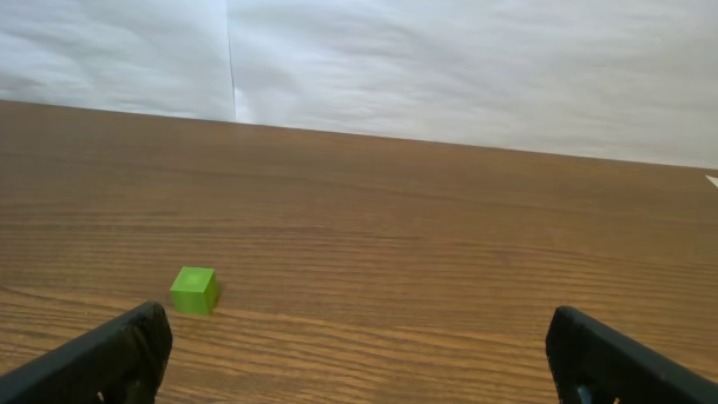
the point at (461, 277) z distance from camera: 37 cm
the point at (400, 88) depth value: 60 cm
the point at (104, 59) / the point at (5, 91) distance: 20 cm
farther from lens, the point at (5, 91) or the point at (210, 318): the point at (5, 91)
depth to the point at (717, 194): 56 cm
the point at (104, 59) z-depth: 60 cm
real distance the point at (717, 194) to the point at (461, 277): 47 cm
